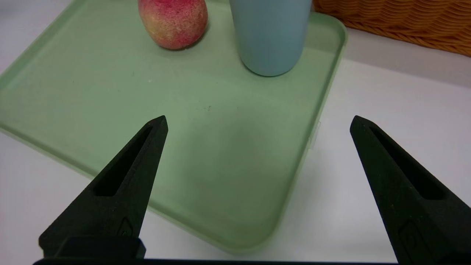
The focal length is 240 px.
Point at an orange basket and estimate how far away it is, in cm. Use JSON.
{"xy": [429, 23], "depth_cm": 22.3}
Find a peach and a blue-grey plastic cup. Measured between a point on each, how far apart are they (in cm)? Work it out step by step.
Peach: pixel (174, 18), depth ≈ 24.7 cm
Blue-grey plastic cup: pixel (270, 20), depth ≈ 18.5 cm
Gap across the image ≈ 9.7 cm
Depth gap = 24.7 - 18.5 = 6.2 cm
Distance = sqrt(gap across the image^2 + depth gap^2) = sqrt(9.7^2 + 6.2^2) = 11.5 cm
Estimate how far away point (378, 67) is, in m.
0.254
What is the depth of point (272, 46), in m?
0.212
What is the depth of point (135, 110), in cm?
26.6
